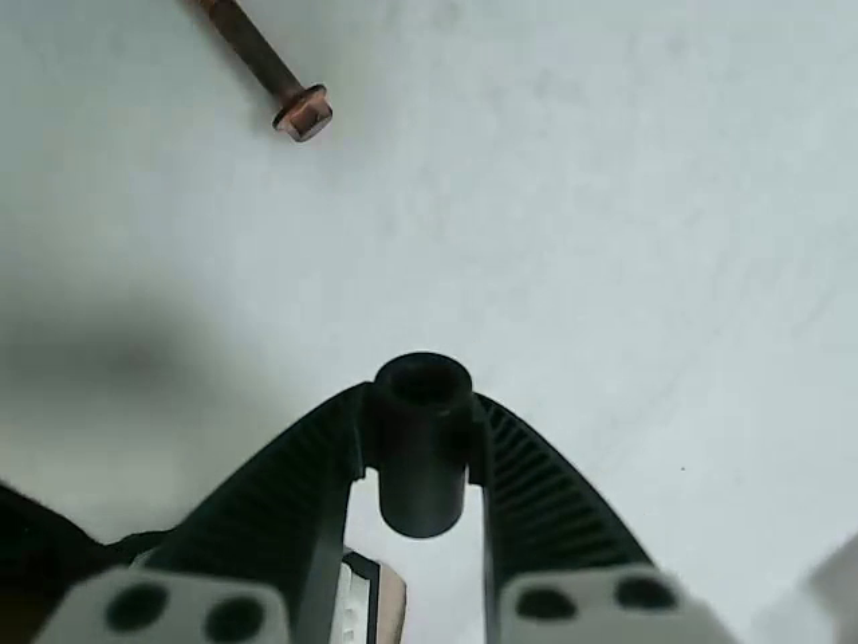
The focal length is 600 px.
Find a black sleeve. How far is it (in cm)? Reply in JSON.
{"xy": [422, 458], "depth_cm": 12.3}
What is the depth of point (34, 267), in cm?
21.4
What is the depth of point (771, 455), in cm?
24.7
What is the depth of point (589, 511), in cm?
9.4
